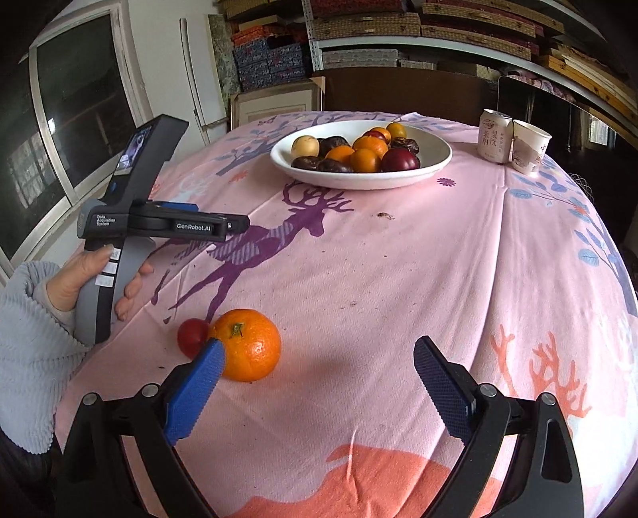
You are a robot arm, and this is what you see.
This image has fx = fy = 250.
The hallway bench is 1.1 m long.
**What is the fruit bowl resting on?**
It is resting on a table covered with a patterned cloth.

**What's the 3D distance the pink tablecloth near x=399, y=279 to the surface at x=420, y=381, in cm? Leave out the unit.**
8.0

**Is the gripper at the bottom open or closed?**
Open

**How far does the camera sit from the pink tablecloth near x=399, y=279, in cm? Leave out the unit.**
18.1

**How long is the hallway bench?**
The hallway bench is 1.1 m long.

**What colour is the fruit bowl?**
The fruit bowl is white.

